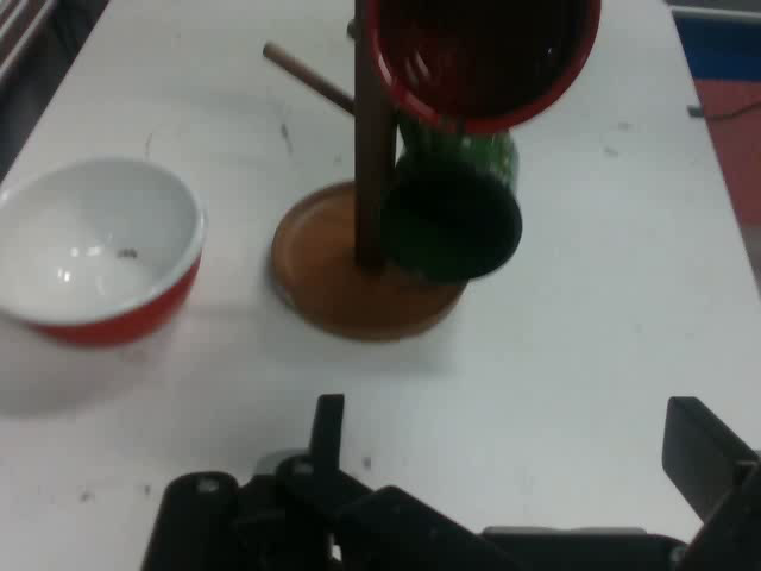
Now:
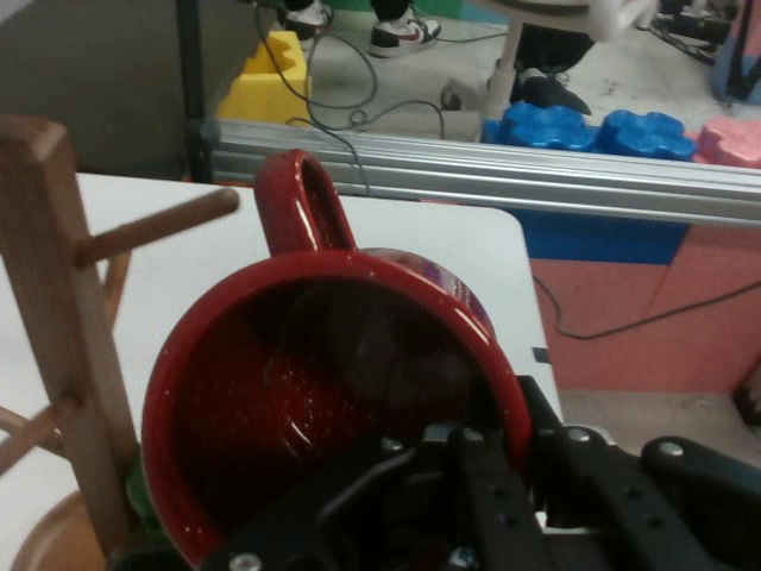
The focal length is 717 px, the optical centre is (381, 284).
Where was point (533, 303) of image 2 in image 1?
[685, 72]
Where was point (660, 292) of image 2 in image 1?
out of view
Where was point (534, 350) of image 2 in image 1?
[688, 107]
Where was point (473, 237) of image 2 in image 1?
[624, 19]
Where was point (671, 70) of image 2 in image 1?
out of view
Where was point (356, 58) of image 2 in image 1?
out of view
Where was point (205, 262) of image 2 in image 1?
hidden
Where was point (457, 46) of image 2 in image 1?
out of view
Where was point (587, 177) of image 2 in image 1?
out of view
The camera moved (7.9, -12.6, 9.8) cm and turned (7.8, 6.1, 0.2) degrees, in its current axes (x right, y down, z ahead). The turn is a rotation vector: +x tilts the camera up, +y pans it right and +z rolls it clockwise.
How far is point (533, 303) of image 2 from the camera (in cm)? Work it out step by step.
In image 1: (685, 72)
Lens distortion: small
With the camera's turn undone = (685, 72) rotated by (-7.8, -6.1, -0.2) degrees = (591, 180)
Shift in y = 180 − 303 = -123 px
Pixels from centre = 180 − 284 = -104 px
Depth = (focal length × move down − pixels from centre × move ahead) / shift = (717 × (-12.6) − (-104) × 9.8) / (-123) = (-9034.2 − (-1019.2)) / (-123) = -8015 / (-123) = 65.2 cm
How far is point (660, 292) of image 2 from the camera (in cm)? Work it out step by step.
In image 1: out of view, so can't triangulate
Depth by eye ≈ 118.3 cm
